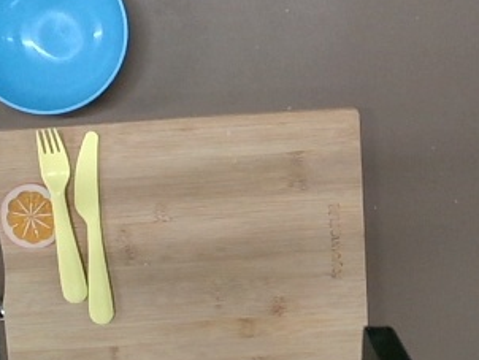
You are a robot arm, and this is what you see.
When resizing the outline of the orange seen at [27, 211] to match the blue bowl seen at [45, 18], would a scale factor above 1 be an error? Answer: no
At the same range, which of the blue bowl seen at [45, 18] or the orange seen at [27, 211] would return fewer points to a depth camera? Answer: the orange
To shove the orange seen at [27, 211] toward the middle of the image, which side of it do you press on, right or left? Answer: left
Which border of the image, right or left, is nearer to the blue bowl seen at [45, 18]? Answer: left
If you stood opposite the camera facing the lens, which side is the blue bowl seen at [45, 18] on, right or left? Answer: right
